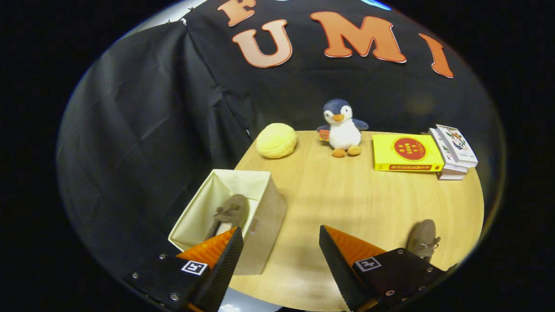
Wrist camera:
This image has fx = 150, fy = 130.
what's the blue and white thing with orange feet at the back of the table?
It's a plush penguin.
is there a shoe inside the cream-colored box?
Yes, there's a brown shoe in it.
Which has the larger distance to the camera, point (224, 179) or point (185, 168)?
Point (185, 168) sits farther back.
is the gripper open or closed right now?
The gripper is open.
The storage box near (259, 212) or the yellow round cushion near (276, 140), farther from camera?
The more distant is the yellow round cushion.
